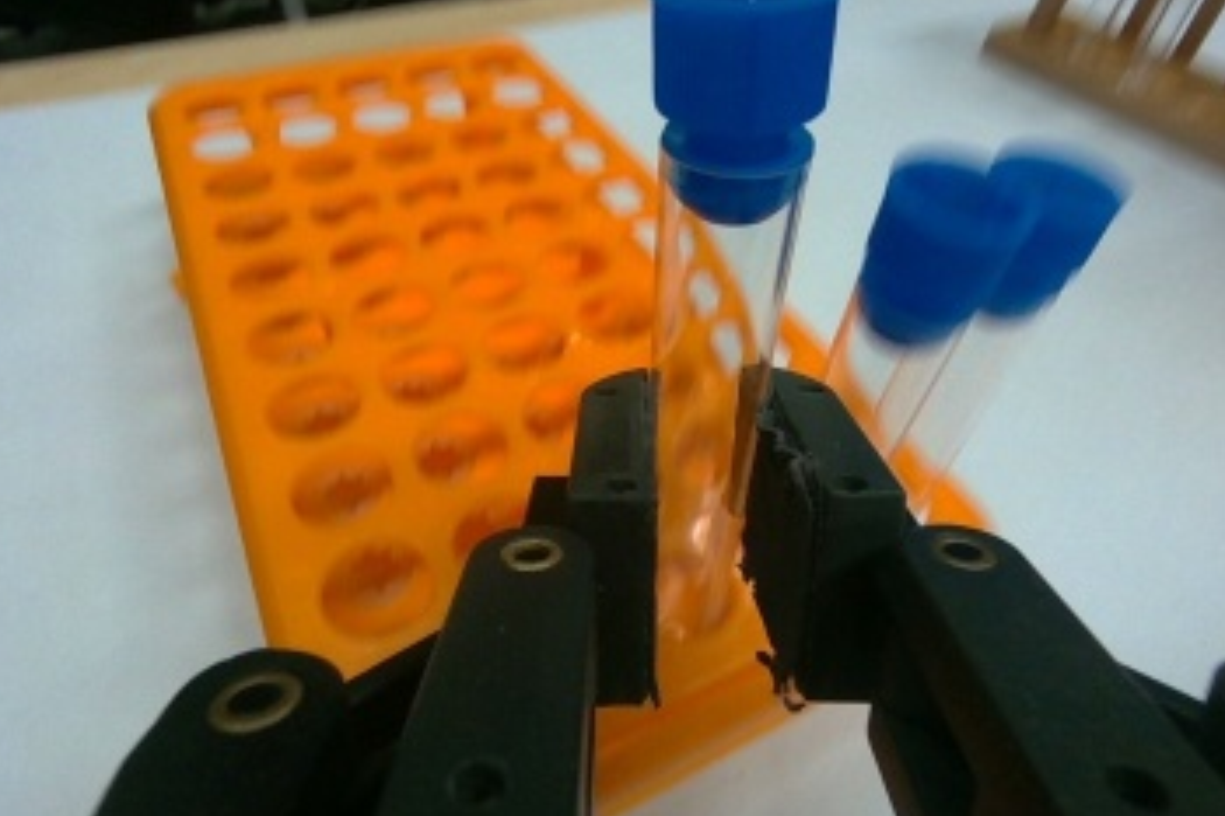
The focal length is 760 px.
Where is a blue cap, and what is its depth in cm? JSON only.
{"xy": [1076, 187], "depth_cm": 9.5}
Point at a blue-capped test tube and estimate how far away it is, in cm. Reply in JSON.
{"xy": [747, 40], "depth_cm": 5.6}
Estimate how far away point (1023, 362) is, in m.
0.25
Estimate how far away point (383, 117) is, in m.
0.24
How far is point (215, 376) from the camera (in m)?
0.16
